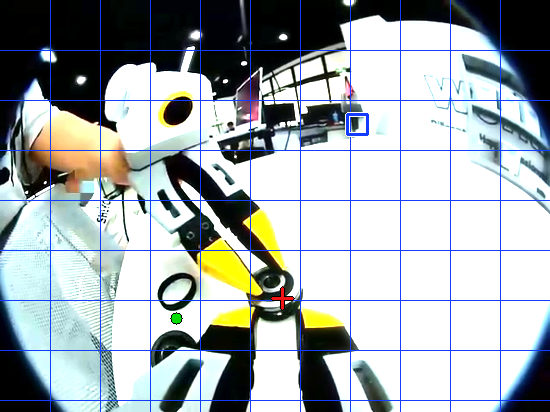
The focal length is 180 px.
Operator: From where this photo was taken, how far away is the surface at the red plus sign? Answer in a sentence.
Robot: In camera coordinates, the surface at the red plus sign has a depth of 116 millimetres.
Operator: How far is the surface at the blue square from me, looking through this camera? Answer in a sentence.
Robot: In camera coordinates, the surface at the blue square has a depth of 2146 millimetres.
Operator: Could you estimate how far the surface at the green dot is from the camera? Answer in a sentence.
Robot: In camera coordinates, the surface at the green dot has a depth of 123 millimetres.
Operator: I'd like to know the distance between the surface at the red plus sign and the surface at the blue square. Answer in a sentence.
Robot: The 3D distance between the surface at the red plus sign and the surface at the blue square comes to 2713 millimetres.
